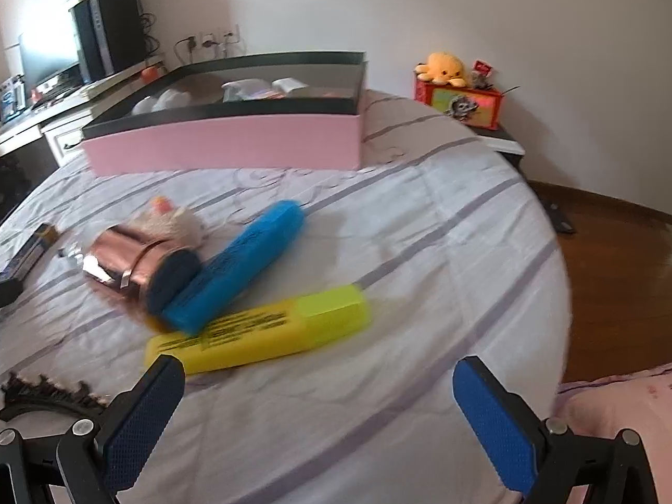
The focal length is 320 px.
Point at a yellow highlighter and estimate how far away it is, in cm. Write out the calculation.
Position in the image: (303, 324)
Edges: (250, 309), (263, 360)
Size in the image = √((263 − 250)² + (360 − 309)²) = 53 px
True size ≈ 2.3 cm
Distance from the camera = focal length × true size ÷ size in the image = 320 × 2.3 ÷ 53 = 13.9 cm
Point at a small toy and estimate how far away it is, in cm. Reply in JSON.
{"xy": [442, 67], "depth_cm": 93.0}
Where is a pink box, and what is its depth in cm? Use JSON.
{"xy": [312, 128], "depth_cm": 22.4}
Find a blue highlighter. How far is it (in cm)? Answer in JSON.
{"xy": [266, 239], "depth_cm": 16.9}
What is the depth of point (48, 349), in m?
0.14
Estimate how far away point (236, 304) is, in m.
0.16
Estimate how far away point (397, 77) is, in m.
1.15
